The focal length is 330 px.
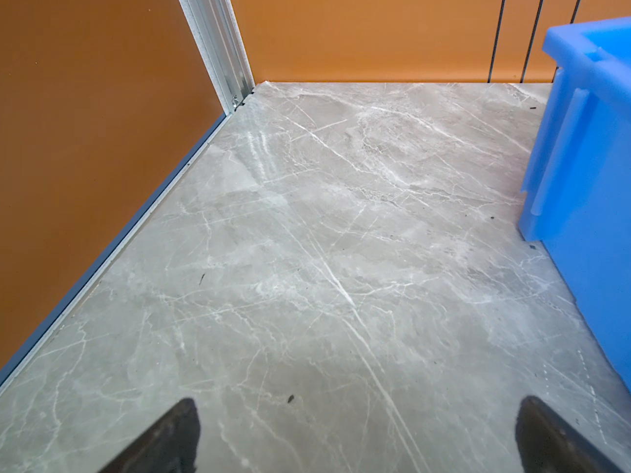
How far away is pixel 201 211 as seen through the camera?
0.294 m

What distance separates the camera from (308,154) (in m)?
0.320

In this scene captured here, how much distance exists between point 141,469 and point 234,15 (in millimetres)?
482

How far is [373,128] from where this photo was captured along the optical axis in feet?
1.075

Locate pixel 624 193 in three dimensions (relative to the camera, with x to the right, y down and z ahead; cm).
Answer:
(13.0, -1.7, 12.0)

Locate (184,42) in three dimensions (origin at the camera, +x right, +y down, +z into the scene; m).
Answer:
(-0.152, -0.217, 0.416)

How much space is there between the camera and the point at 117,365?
216mm

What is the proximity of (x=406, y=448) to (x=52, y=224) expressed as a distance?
0.320 m

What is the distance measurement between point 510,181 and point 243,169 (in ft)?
0.781

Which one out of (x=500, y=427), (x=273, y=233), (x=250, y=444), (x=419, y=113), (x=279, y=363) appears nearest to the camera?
(x=500, y=427)

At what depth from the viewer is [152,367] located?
0.209m

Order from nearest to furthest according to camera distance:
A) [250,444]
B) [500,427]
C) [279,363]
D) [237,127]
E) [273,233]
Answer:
[500,427] < [250,444] < [279,363] < [273,233] < [237,127]

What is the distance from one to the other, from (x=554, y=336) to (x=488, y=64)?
13.01 inches

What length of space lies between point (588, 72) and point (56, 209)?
38.1 cm

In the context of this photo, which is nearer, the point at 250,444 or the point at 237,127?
the point at 250,444

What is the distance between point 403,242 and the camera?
228 mm

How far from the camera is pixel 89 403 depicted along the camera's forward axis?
20.4cm

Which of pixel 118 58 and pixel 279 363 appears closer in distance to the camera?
pixel 279 363

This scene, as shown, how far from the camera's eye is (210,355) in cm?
20.6

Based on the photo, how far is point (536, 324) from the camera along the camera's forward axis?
0.557ft

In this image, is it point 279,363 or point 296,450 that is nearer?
point 296,450

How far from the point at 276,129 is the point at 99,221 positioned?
186 millimetres

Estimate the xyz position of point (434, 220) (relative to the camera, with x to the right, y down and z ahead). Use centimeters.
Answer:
(8.9, -1.1, 23.5)
